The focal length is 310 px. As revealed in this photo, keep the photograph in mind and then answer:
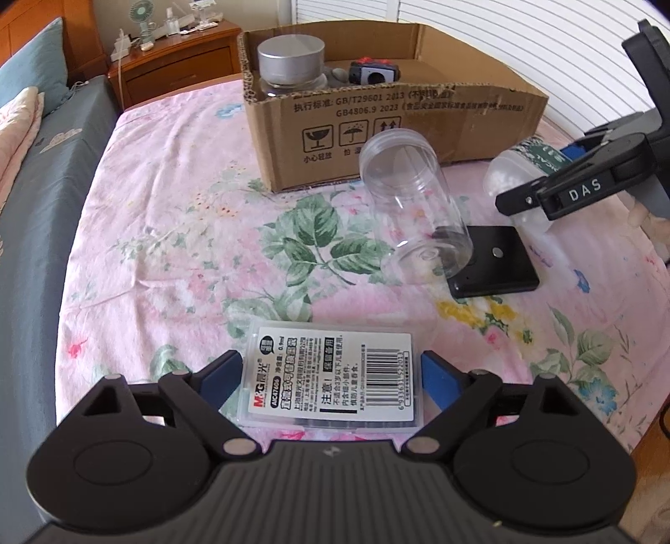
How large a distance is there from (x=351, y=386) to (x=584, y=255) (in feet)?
0.718

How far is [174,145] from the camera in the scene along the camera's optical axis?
258 millimetres

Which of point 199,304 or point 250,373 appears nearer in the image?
point 250,373

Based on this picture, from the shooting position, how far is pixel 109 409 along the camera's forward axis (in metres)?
0.071

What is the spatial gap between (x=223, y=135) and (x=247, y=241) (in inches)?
5.57

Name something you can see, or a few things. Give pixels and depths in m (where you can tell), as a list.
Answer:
- clear empty jar [413,205]
- wooden nightstand [176,55]: 0.724 m
- white barcode label [333,379]: 0.143 m

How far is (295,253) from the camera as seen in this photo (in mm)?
193

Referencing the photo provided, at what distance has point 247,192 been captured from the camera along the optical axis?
0.708 feet

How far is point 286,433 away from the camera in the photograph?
5.42 inches

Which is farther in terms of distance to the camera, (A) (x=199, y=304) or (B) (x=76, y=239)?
(B) (x=76, y=239)

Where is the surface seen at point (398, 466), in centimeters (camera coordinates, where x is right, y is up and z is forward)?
(1.3, -3.7, 5.3)

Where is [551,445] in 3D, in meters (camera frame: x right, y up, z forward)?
(0.049, -0.037, 0.050)

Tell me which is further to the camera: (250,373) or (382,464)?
(250,373)

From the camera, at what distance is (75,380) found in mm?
143

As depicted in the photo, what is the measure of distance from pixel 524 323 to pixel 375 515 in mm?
169

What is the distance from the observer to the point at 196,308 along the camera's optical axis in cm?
17.2

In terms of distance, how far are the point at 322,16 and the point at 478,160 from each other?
3.671 ft

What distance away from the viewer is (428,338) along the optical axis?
163 millimetres
